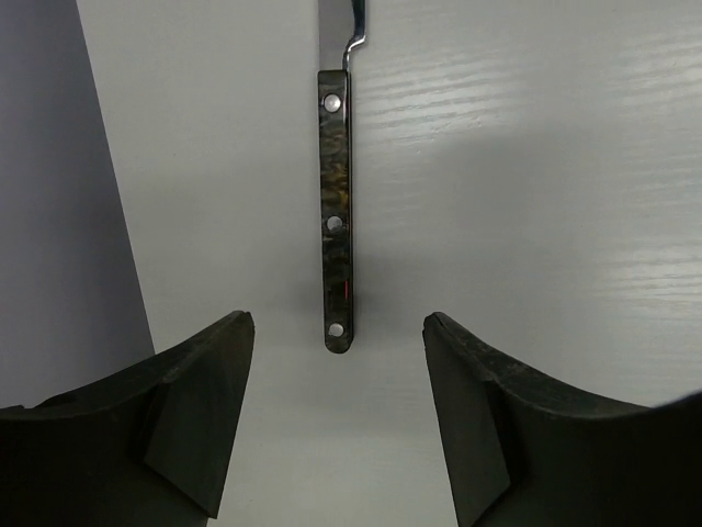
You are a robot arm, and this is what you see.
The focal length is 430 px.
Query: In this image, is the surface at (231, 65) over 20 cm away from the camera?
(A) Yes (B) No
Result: B
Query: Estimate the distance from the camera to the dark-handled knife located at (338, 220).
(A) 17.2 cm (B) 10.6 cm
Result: A
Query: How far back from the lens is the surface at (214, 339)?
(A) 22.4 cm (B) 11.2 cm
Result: B
